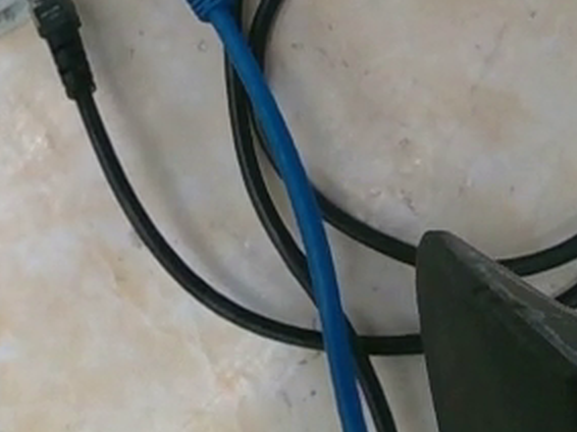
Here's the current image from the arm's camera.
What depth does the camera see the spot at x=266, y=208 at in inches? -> roughly 9.7 inches
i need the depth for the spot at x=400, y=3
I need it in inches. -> roughly 9.6 inches
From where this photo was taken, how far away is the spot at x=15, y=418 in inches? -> roughly 10.7 inches
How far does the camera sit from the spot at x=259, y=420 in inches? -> roughly 10.0 inches
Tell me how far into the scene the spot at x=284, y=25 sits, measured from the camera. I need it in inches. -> roughly 9.9 inches
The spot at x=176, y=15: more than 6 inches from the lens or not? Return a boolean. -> true
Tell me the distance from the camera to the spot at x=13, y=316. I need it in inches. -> roughly 10.7 inches
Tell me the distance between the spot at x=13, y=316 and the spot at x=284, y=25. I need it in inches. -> roughly 4.8 inches
